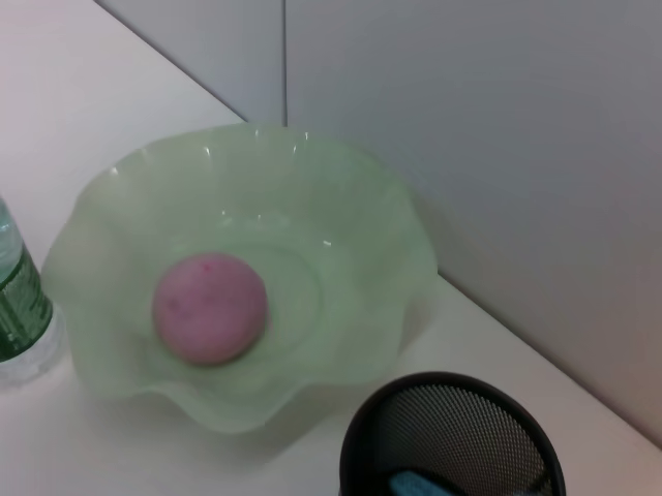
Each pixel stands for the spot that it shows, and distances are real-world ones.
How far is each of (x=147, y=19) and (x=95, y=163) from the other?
16.8cm

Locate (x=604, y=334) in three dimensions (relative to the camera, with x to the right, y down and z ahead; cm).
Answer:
(14.4, 4.6, 34.1)

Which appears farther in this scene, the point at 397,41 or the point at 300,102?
the point at 300,102

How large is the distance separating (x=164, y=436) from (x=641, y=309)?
0.836 ft

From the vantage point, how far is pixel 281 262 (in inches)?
16.38

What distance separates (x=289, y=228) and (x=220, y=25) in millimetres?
167

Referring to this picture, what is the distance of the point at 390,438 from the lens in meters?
0.29

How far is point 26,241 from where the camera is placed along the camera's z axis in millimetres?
421

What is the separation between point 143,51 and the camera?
571mm

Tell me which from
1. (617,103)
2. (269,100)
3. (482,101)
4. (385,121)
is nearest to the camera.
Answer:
(617,103)

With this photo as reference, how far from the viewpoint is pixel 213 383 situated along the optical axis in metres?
0.36

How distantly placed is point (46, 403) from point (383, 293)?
0.20 meters

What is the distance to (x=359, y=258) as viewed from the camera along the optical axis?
40.5cm

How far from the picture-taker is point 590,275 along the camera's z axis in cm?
32.8

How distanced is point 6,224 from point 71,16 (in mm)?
383

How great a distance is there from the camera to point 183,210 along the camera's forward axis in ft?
1.35

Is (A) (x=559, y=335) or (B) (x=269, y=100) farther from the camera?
(B) (x=269, y=100)

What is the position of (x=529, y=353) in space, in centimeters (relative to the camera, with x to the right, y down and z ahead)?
(11.6, 6.4, 38.4)

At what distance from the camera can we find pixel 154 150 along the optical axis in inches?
15.73

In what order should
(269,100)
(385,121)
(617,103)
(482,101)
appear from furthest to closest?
(269,100) → (385,121) → (482,101) → (617,103)

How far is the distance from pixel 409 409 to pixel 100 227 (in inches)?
8.56

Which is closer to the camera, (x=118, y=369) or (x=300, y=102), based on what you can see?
(x=118, y=369)

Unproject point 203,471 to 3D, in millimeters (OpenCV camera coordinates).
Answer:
(-70, 115, 327)
